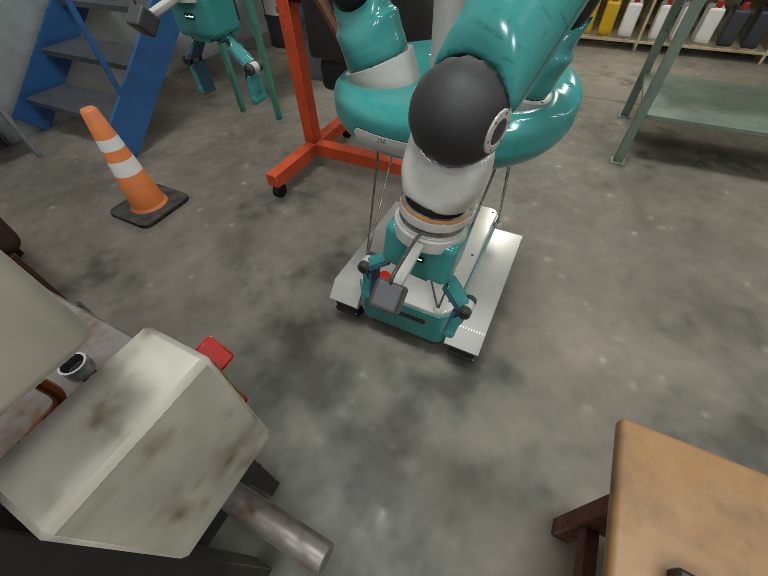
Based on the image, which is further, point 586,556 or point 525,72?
point 586,556

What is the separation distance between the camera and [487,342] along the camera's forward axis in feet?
3.790

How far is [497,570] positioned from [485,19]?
38.91 inches

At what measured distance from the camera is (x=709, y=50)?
9.171 feet

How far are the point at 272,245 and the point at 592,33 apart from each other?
10.678ft

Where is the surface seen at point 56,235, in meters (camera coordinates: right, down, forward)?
(-1.472, -0.236, 1.589)

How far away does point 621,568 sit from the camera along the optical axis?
391mm

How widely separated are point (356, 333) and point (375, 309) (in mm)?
149

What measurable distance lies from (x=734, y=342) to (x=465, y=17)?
4.696ft

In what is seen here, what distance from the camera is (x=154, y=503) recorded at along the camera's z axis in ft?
1.080

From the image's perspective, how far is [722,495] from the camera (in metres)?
0.432

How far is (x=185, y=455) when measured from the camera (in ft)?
1.136

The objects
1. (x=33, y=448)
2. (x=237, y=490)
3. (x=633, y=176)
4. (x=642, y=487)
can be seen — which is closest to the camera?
(x=33, y=448)

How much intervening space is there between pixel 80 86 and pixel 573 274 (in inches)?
126.99

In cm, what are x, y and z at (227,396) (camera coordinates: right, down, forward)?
(-16.6, 11.5, 37.6)

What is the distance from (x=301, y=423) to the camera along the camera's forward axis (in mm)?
1006

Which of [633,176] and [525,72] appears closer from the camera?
[525,72]

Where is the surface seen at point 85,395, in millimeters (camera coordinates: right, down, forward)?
(-262, 94, 310)

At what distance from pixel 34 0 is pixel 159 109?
30.03 inches

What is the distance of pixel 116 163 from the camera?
1477mm

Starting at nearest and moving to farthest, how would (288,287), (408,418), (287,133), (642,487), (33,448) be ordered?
(33,448), (642,487), (408,418), (288,287), (287,133)

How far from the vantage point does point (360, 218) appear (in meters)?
1.591

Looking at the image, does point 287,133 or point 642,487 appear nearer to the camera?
point 642,487
